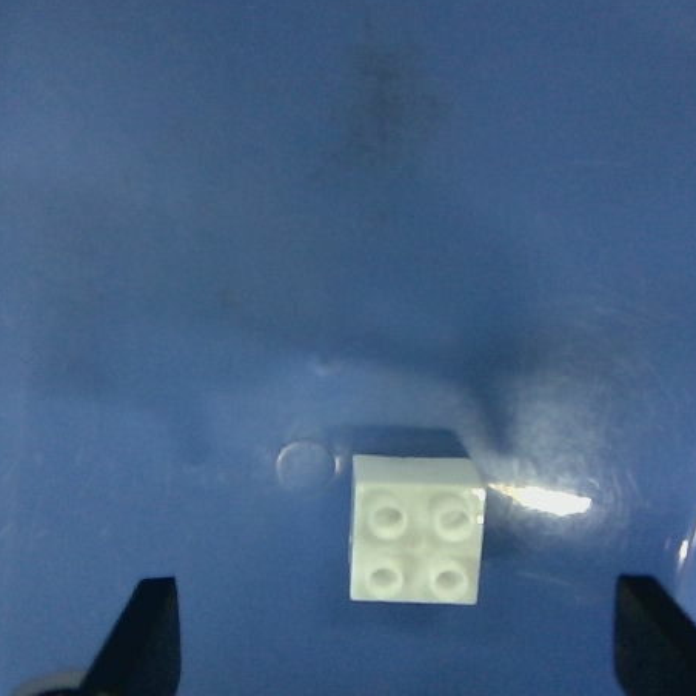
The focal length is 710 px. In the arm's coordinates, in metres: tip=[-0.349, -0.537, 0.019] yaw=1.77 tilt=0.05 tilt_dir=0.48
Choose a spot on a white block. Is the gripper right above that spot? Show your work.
White block: at (414, 532)
Where the gripper would land: (395, 556)
Gap right in the image ≈ 0.005 m
Gap up in the image ≈ 0.005 m
Image right, in the arm's axes = (cos(yaw), sin(yaw)) = (cos(1.77), sin(1.77)) = (-0.198, 0.980)
Image up, in the arm's axes = (-sin(yaw), cos(yaw)) = (-0.980, -0.198)
Move = gap right * image right + gap up * image up = 0.005 * (-0.198, 0.980) + 0.005 * (-0.980, -0.198) = (-0.006, 0.004) m
Target = tip + move = (-0.349, -0.537) + (-0.006, 0.004) = (-0.355, -0.533) m
Distance to move = sqrt((-0.006)^2 + 0.004^2) = 0.007 m
Lined up (within 0.02 m)? 0.007 < 0.02, so yes
